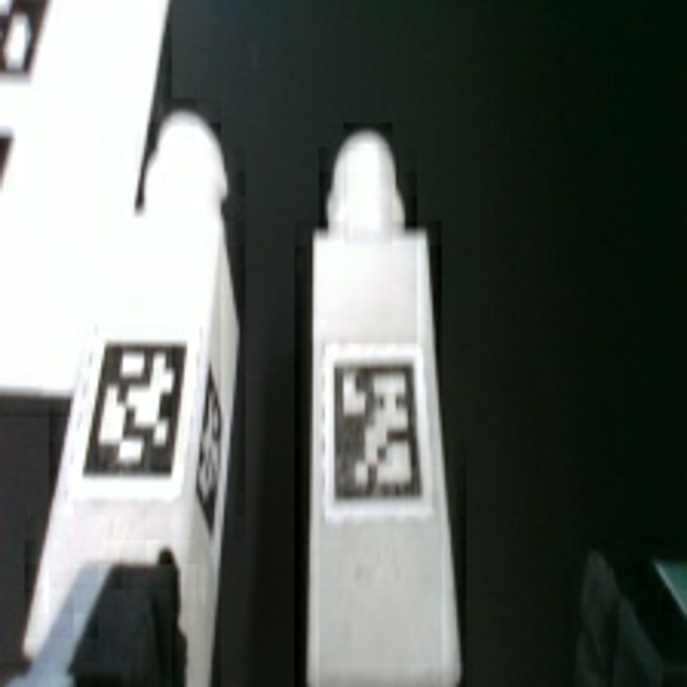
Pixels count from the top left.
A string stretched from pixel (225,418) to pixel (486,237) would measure 93 mm.
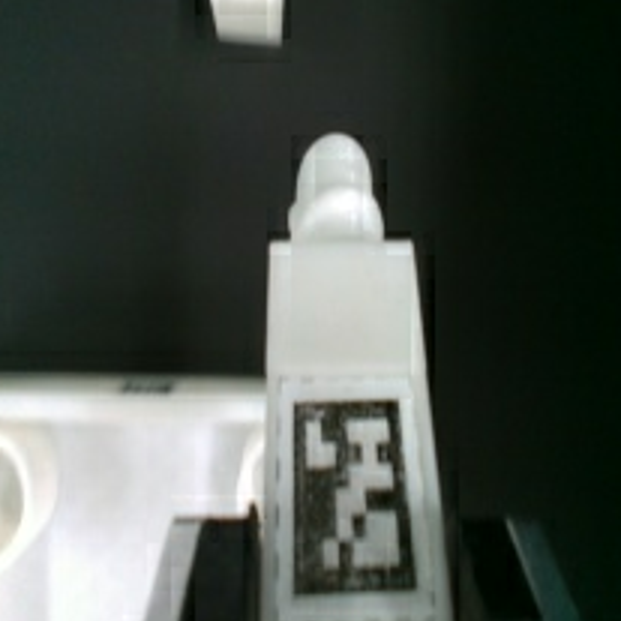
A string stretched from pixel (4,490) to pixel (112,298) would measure 67 mm.
